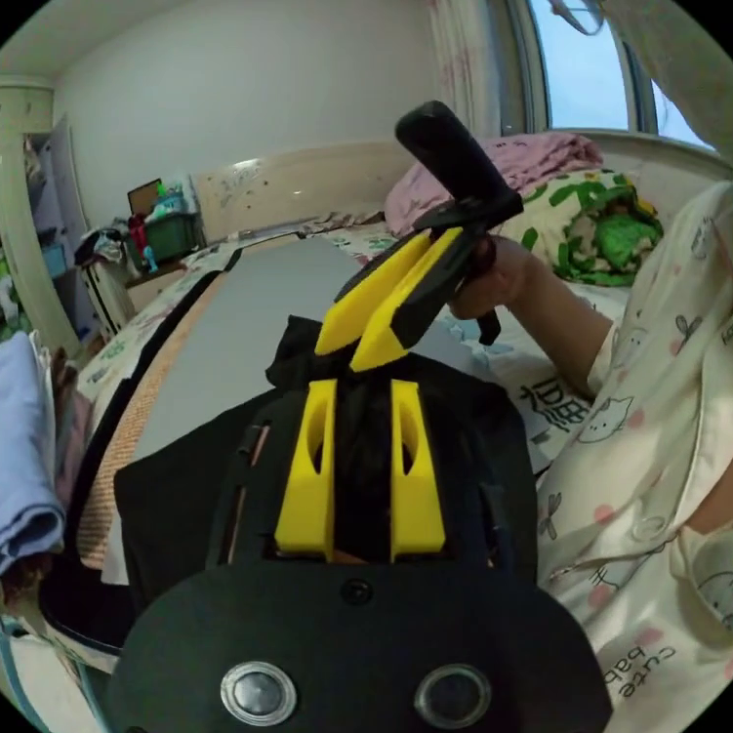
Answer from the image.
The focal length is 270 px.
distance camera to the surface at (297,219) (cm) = 186
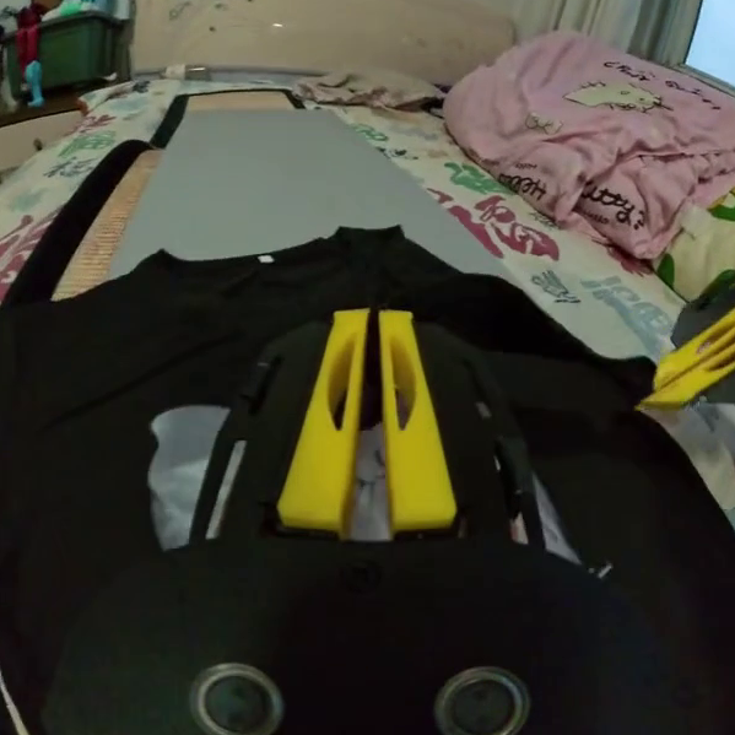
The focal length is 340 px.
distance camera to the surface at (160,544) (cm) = 16
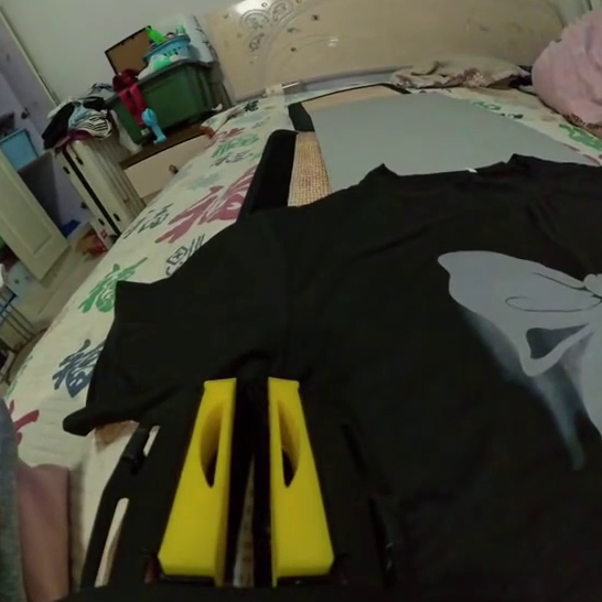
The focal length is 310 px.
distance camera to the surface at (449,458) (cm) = 12
